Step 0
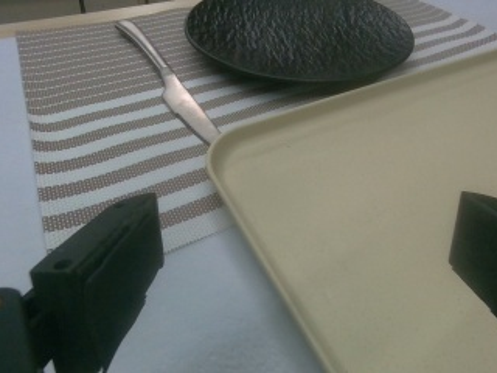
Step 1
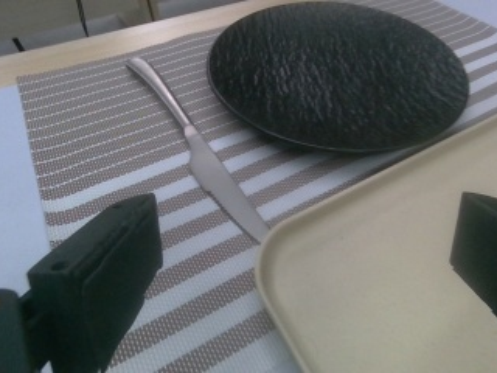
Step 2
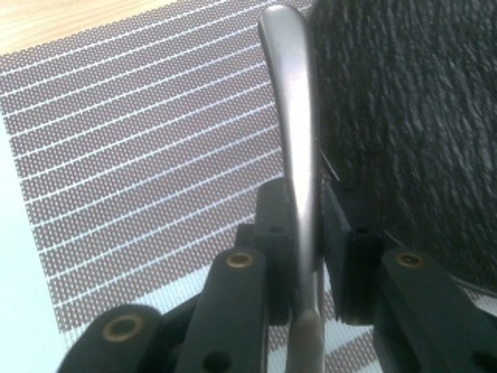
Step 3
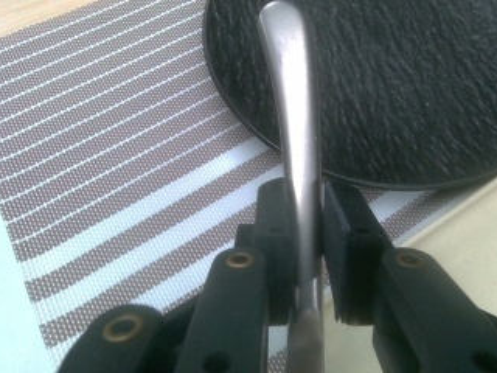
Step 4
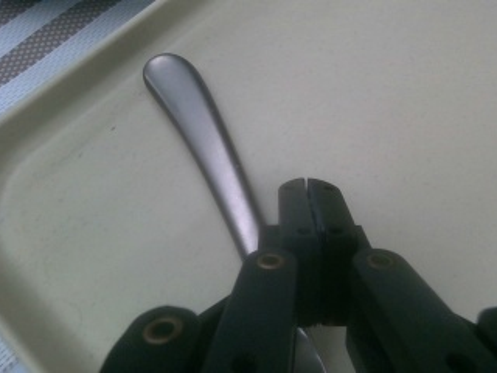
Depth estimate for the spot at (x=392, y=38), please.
About 13.5 centimetres.
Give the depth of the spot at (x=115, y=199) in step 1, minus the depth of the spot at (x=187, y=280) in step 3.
4.9 centimetres.
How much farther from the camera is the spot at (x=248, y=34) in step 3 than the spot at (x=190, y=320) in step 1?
3.1 centimetres.
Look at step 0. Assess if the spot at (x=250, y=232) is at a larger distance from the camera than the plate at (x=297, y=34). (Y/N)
N.
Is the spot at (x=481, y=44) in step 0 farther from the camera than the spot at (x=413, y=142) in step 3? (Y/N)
Y.
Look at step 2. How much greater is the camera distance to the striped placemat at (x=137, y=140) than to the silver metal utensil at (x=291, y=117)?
About 7.9 centimetres.
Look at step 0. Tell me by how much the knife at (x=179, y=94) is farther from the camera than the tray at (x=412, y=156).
About 4.5 centimetres.
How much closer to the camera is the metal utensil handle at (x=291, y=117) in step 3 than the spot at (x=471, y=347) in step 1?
6.1 centimetres.
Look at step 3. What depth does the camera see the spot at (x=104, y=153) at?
About 19.6 centimetres.
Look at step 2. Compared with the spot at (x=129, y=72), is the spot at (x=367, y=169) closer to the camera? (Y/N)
Y.
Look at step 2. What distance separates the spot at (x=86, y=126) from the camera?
About 17.8 centimetres.
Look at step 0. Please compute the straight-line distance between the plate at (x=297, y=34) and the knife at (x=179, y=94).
About 14.0 centimetres.
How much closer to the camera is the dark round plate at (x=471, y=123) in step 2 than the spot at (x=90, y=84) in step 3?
5.2 centimetres.
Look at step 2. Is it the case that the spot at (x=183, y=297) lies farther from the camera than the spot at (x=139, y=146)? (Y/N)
N.
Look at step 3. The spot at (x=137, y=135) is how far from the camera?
About 19.9 centimetres.
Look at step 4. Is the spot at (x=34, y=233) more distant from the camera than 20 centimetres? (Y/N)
N.
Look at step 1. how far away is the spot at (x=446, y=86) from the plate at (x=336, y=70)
About 8.9 centimetres.
